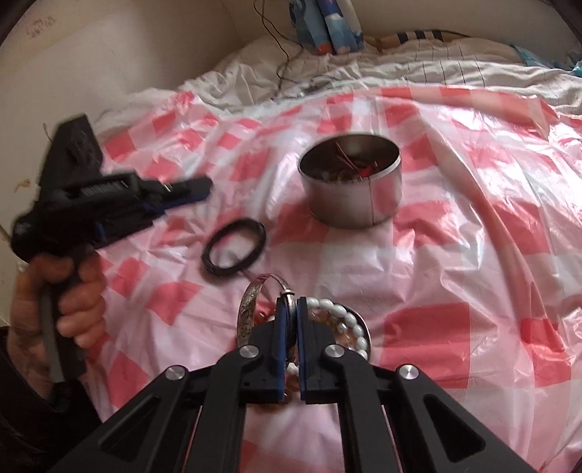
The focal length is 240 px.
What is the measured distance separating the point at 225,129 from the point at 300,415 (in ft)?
1.708

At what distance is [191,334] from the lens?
17.2 cm

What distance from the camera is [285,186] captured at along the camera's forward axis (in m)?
0.271

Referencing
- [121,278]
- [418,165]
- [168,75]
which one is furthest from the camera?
[168,75]

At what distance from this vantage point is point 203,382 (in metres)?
0.067

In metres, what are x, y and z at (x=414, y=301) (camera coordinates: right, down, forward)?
(0.080, 0.041, 0.135)

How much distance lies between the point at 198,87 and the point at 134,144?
317 mm

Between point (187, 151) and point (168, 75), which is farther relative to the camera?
point (168, 75)

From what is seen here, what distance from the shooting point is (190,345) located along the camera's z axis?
163 millimetres

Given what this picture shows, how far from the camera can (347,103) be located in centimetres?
38.3

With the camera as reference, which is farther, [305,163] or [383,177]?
[305,163]

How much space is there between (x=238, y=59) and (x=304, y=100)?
403 mm

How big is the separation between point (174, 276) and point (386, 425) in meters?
0.258

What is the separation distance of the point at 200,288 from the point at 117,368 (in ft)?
0.410

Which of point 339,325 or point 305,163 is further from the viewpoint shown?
point 305,163

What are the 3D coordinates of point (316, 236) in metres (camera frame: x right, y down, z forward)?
(0.022, 0.000, 0.209)

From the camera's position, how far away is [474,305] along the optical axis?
10.8 centimetres

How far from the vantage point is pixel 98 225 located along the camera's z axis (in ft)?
0.467

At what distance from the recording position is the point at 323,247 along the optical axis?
19.8 cm

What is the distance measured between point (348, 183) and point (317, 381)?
144mm

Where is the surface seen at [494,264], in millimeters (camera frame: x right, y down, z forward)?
(147, 18, 123)

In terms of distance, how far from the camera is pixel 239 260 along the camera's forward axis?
8.87 inches

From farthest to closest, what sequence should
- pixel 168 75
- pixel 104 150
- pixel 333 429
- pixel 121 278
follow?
pixel 168 75
pixel 104 150
pixel 121 278
pixel 333 429
